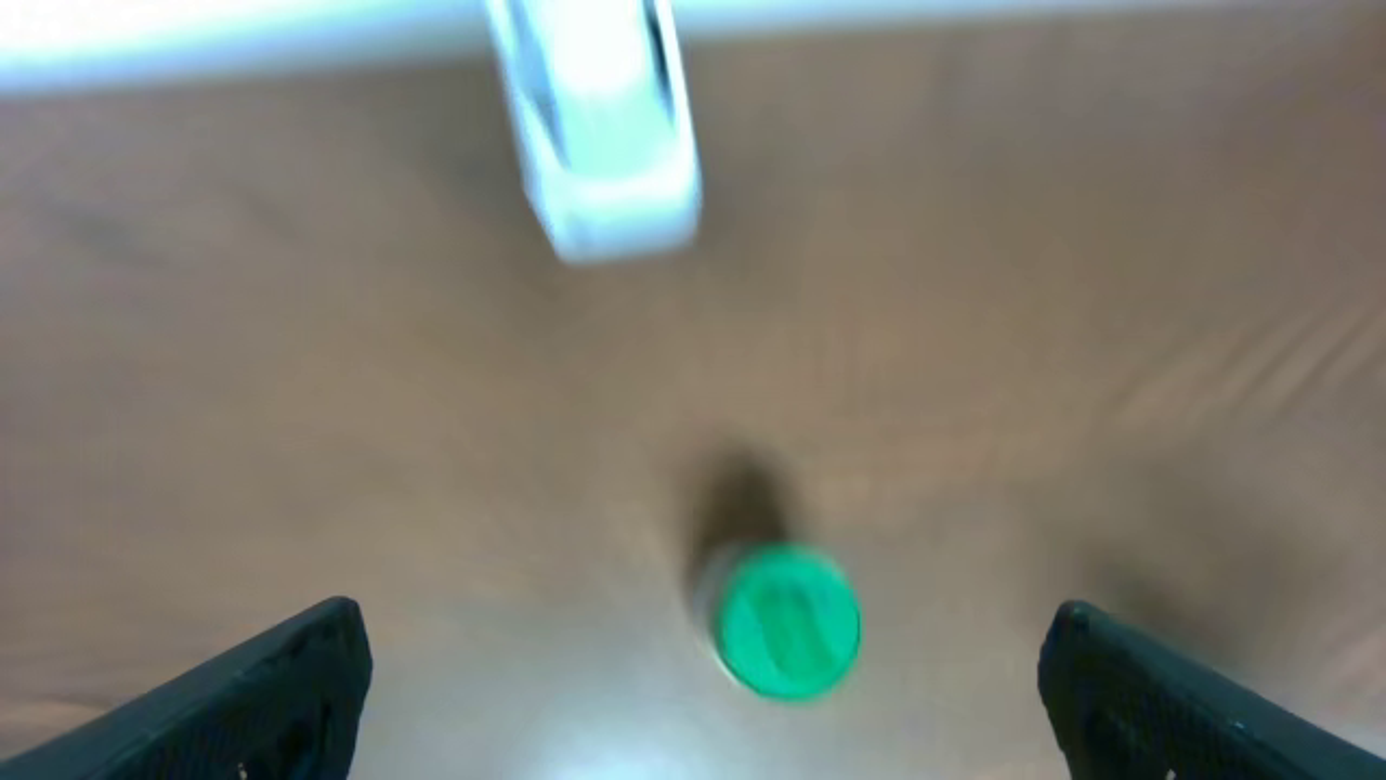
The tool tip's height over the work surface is 29.9 cm.
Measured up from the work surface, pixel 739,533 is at 0.0 cm.
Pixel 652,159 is 6.6 cm above the work surface.
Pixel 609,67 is 7.8 cm above the work surface.
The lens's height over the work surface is 39.8 cm.
